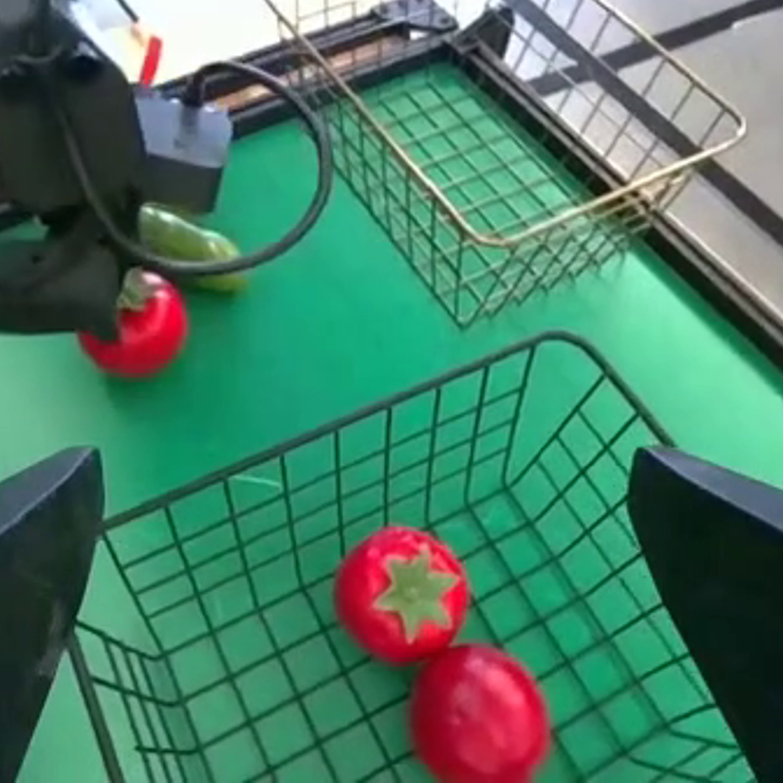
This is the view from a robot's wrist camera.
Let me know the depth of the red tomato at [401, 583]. About 37.8 centimetres.
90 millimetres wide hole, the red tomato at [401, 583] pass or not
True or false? True.
